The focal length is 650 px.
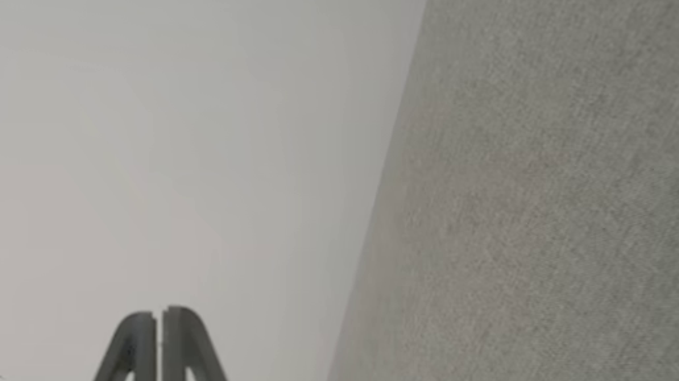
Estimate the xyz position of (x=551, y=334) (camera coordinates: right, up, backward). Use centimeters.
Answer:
(7.2, -5.1, -25.6)

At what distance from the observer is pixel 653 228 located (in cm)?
21.2

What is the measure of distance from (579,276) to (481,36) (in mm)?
126

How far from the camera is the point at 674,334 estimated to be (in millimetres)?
204

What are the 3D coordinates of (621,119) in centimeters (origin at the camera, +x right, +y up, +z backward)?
(8.2, 2.1, -22.7)

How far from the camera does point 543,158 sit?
265 millimetres

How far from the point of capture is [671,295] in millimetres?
205

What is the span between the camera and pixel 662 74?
0.21m

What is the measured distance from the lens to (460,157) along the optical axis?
0.33 metres

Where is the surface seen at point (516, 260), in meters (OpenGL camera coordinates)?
(0.066, -0.027, -0.281)

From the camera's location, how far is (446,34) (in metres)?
0.36

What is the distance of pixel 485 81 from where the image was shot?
31.4cm

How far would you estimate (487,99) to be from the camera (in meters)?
0.31
